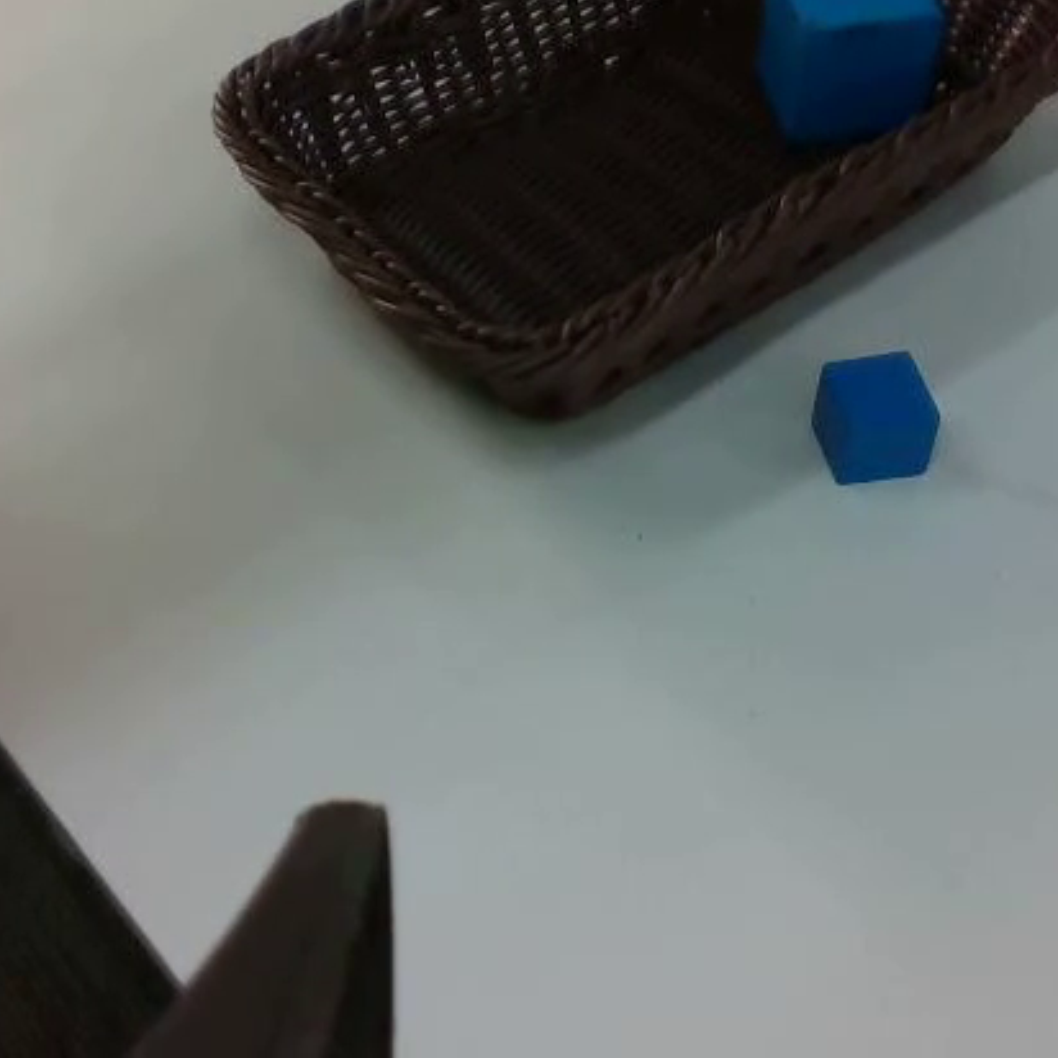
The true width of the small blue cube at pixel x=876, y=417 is 4.1 centimeters.
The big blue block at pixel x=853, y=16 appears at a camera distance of 56.3 centimeters.
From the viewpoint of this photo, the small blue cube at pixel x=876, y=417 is 49.5 centimeters away.
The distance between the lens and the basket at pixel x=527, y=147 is 61.8 centimeters.
